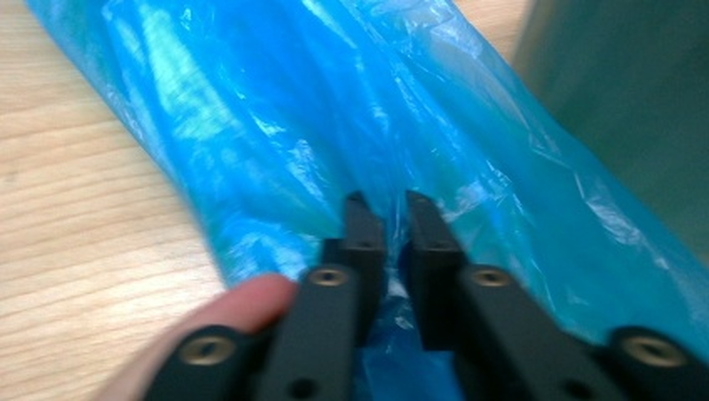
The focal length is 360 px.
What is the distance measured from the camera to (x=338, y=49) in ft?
0.51

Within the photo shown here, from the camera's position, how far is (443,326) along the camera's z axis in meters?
0.08

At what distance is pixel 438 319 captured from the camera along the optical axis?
8.4cm

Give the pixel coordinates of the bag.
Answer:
[276, 126]

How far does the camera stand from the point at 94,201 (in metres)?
0.16
